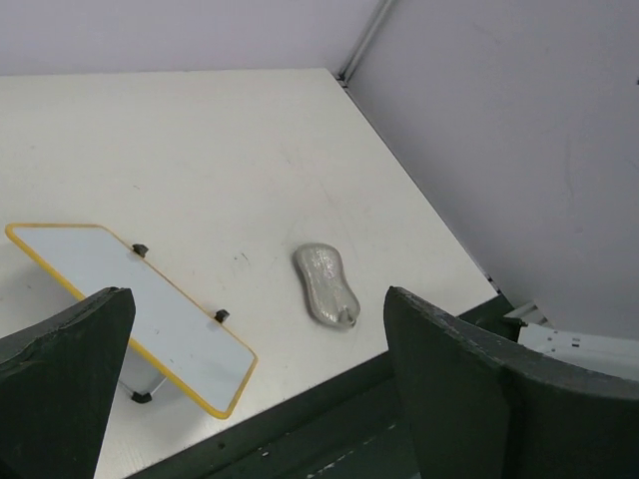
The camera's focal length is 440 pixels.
How much does the wrist need to advance for the fingertips to be even with the whiteboard at (182,341) in mm?
138 mm
is the gripper right of the whiteboard at (182,341)
Return a boolean.
true
fingertips—the yellow strip at (221,414) distance in mm?
296 mm
